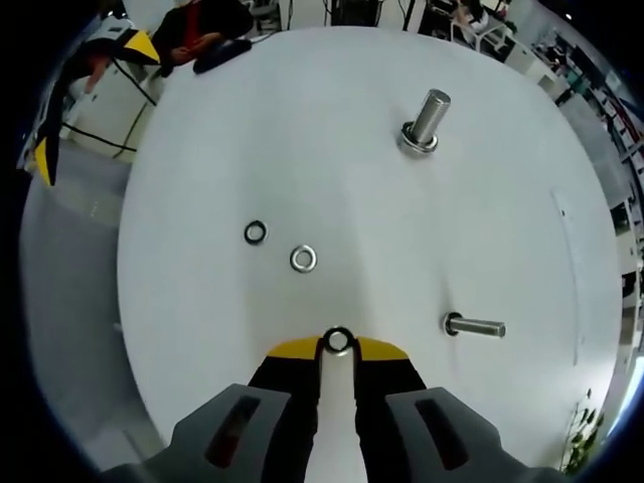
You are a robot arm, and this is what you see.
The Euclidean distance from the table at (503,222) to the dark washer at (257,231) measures 22.7 centimetres.
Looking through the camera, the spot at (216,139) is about 17.7 centimetres away.
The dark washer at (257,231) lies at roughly 15.3 centimetres from the camera.
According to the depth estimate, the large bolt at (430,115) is 12.4 centimetres from the camera.
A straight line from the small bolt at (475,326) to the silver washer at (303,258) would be 12.5 centimetres long.
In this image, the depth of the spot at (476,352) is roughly 13.1 centimetres.
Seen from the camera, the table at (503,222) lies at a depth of 15.9 centimetres.
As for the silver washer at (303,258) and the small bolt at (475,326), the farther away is the silver washer.
